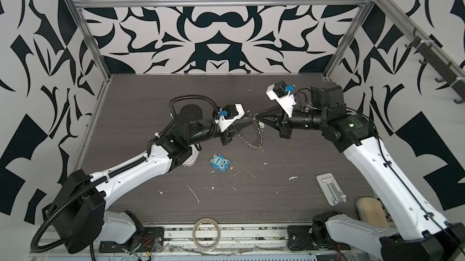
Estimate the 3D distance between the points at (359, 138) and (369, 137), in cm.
2.3
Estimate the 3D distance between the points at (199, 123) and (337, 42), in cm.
90.9
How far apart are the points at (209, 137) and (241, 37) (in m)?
0.640
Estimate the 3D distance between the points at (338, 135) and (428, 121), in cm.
44.6
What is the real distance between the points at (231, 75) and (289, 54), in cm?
31.3
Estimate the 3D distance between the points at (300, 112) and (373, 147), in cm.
17.1
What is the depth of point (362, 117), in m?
0.513
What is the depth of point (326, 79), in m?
1.270
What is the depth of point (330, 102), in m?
0.530
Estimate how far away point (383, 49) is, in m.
0.890
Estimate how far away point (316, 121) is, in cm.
57.7
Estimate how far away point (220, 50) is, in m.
1.164
